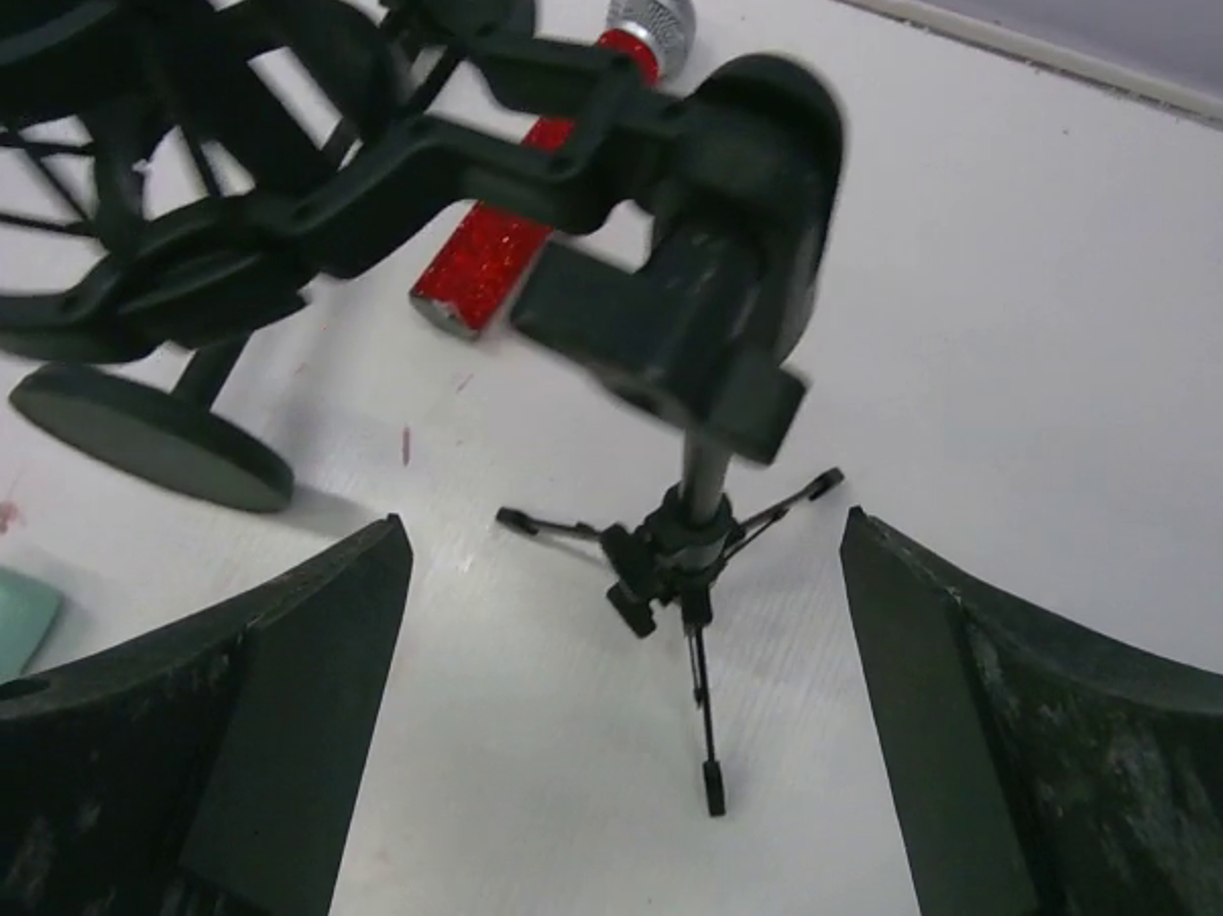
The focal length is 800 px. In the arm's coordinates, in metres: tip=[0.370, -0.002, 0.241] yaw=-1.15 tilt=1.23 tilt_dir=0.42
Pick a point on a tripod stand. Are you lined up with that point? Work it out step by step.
Tripod stand: pixel (672, 560)
Where the gripper would land if lowered vertically: (633, 601)
Offset right in the picture ≈ 0.011 m
Offset up in the picture ≈ 0.012 m
Picture right, in the arm's axes = (cos(yaw), sin(yaw)) = (cos(-1.15), sin(-1.15)) = (0.408, -0.913)
Picture up, in the arm's axes = (-sin(yaw), cos(yaw)) = (0.913, 0.408)
Move = offset right × picture right + offset up × picture up = 0.011 × (0.408, -0.913) + 0.012 × (0.913, 0.408) = (0.015, -0.005) m
Target = tip + move = (0.370, -0.002) + (0.015, -0.005) = (0.385, -0.007) m
Distance to move = √(0.015² + (-0.005)²) = 0.016 m
Lined up (within 0.02 m)? 0.016 < 0.02, so yes
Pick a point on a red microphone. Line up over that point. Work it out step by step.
Red microphone: pixel (491, 249)
Where the gripper would land if lowered vertically: (633, 601)
Offset right in the picture ≈ -0.073 m
Offset up in the picture ≈ 0.188 m
Picture right, in the arm's axes = (cos(yaw), sin(yaw)) = (cos(-1.15), sin(-1.15)) = (0.408, -0.913)
Picture up, in the arm's axes = (-sin(yaw), cos(yaw)) = (0.913, 0.408)
Move = offset right × picture right + offset up × picture up = -0.073 × (0.408, -0.913) + 0.188 × (0.913, 0.408) = (0.142, 0.143) m
Target = tip + move = (0.370, -0.002) + (0.142, 0.143) = (0.512, 0.141) m
Distance to move = √(0.142² + 0.143²) = 0.202 m
Lined up already (within 0.02 m)? 0.202 ≥ 0.02, so no
